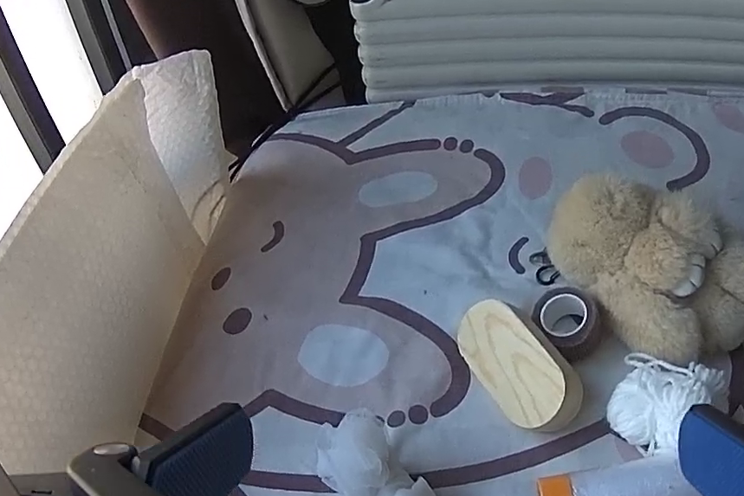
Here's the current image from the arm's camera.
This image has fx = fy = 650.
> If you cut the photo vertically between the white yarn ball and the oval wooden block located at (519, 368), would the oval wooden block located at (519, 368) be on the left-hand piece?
yes
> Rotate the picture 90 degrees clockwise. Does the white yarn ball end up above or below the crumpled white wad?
below
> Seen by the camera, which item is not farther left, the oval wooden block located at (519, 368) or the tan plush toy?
the tan plush toy
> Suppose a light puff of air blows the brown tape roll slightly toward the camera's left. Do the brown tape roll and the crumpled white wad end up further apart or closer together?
closer together
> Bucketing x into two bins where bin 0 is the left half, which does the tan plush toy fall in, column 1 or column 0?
column 1
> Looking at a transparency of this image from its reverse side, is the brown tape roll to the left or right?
left
